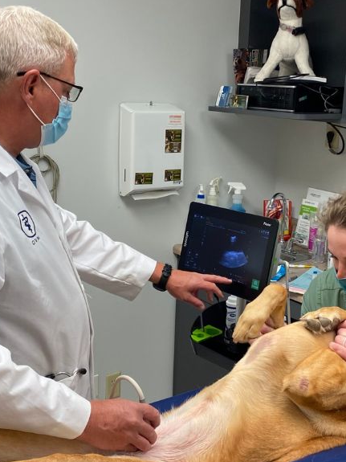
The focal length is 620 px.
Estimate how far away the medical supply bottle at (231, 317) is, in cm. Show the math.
Opposite edges: (231, 295), (229, 346)
Actual size ~ 18.1 cm
Size in the image = sqrt((231 - 229)**2 + (346 - 295)**2) = 51 px
Distance from the camera = focal length * actual size / size in the image = 620 * 18.1 / 51 = 220.0 cm
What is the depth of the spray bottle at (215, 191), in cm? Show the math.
Opposite edges: (216, 177), (212, 205)
Actual size ~ 13.1 cm
Size in the image = sqrt((216 - 212)**2 + (205 - 177)**2) = 28 px
Distance from the camera = focal length * actual size / size in the image = 620 * 13.1 / 28 = 290.1 cm
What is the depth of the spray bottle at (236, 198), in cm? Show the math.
Opposite edges: (236, 181), (236, 210)
Actual size ~ 13.8 cm
Size in the image = 210 - 181 = 29 px
Distance from the camera = focal length * actual size / size in the image = 620 * 13.8 / 29 = 295.0 cm
